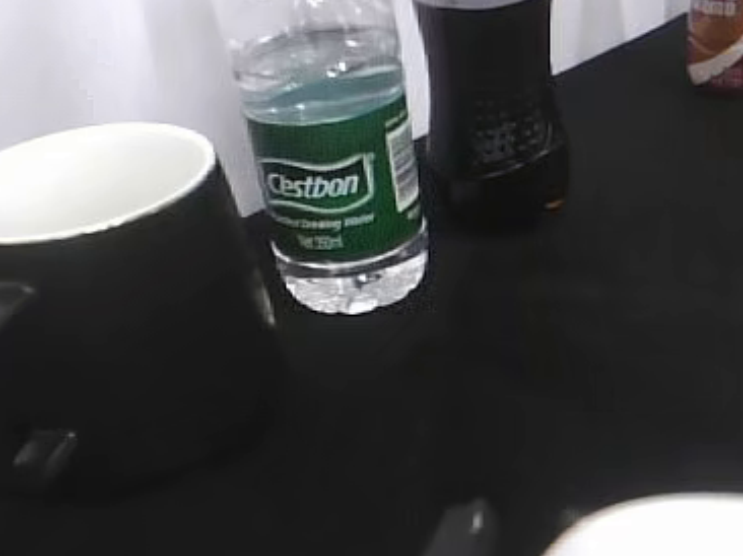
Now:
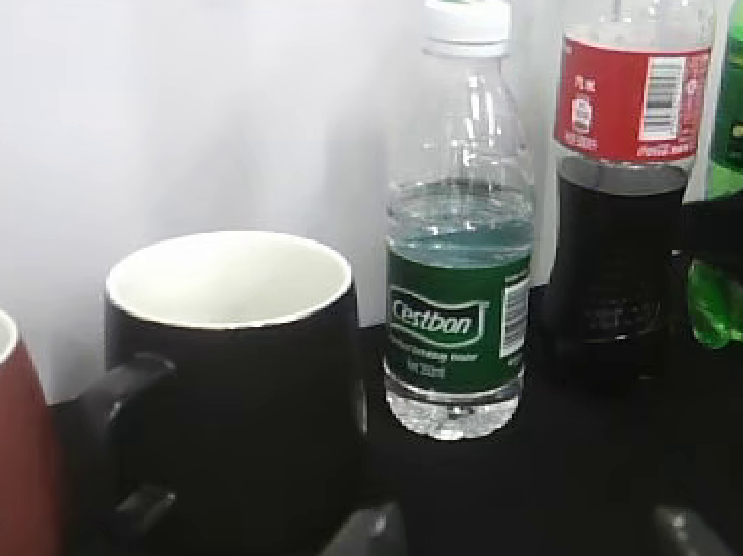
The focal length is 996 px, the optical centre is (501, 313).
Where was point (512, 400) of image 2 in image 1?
[420, 256]
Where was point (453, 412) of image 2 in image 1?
[361, 282]
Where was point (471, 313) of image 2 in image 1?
[357, 169]
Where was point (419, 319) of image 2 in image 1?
[301, 189]
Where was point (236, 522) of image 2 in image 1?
[152, 446]
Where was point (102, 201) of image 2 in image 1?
out of view
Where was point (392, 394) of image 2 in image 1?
[291, 278]
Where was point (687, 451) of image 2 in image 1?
[610, 268]
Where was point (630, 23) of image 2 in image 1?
out of view
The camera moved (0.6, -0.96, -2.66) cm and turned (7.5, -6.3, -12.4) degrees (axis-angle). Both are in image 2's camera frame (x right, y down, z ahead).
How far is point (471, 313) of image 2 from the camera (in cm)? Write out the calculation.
Match in image 1: (357, 169)
Lens distortion: small
With the camera's turn undone = (357, 169) rotated by (-7.5, 6.3, 12.4) degrees = (487, 285)
Disparity in y = 285 − 313 = -28 px
Pixels from centre = 285 − 313 = -28 px
Depth = (focal length × move down − pixels from centre × move ahead) / disparity = (996 × (-0.96) − (-28) × (-2.66)) / (-28) = (-956.16 − 74.48) / (-28) = -1030.64 / (-28) = 36.8 cm
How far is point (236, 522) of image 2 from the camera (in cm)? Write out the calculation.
Match in image 1: (152, 446)
Lens distortion: small
With the camera's turn undone = (152, 446) rotated by (-7.5, 6.3, 12.4) degrees = (230, 508)
Disparity in y = 508 − 522 = -14 px
Pixels from centre = 508 − 313 = 195 px
Depth = (focal length × move down − pixels from centre × move ahead) / disparity = (996 × (-0.96) − 195 × (-2.66)) / (-14) = (-956.16 − (-518.7)) / (-14) = -437.46 / (-14) = 31.2 cm
